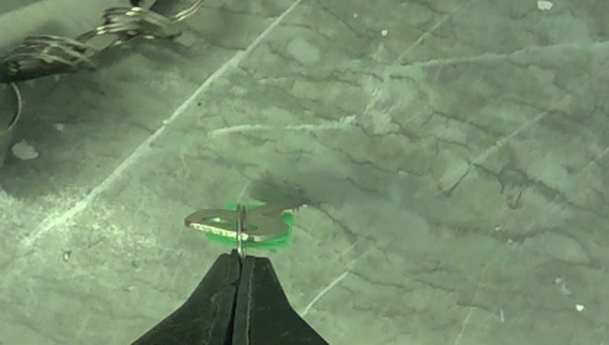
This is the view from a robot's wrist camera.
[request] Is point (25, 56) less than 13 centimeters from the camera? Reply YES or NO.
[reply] NO.
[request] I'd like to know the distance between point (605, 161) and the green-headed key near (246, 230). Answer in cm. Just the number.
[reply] 11
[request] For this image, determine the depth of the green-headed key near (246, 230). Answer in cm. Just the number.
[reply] 20
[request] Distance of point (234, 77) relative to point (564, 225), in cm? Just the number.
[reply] 11
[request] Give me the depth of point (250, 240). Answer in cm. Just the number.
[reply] 20
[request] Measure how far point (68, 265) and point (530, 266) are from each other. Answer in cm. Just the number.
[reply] 15
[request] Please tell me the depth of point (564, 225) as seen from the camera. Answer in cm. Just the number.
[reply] 20
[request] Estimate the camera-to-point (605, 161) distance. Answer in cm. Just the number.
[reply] 20
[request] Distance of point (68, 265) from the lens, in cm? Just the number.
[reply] 21
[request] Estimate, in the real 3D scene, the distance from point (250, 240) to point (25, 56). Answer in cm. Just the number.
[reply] 9
